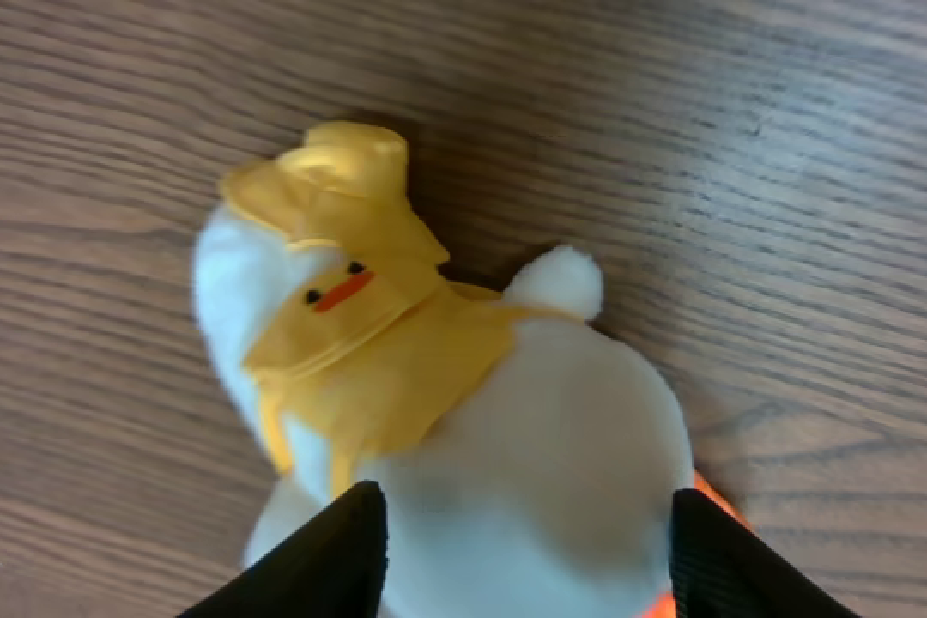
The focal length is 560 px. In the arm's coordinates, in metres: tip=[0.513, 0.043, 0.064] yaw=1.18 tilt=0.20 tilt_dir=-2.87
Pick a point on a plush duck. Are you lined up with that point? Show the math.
Plush duck: at (419, 383)
Going straight down, the gripper lands at: (524, 507)
Error right in the image ≈ -0.020 m
Error up in the image ≈ 0.018 m
Image right, in the arm's axes = (cos(yaw), sin(yaw)) = (cos(1.18), sin(1.18)) = (0.381, 0.925)
Image up, in the arm's axes = (-sin(yaw), cos(yaw)) = (-0.925, 0.381)
Move = error right × image right + error up × image up = -0.020 × (0.381, 0.925) + 0.018 × (-0.925, 0.381) = (-0.024, -0.012) m
Goal = tip + move = (0.513, 0.043) + (-0.024, -0.012) = (0.489, 0.031) m
Length of the move = √((-0.024)² + (-0.012)²) = 0.027 m
Lined up (within 0.02 m)? 0.027 ≥ 0.02, so no
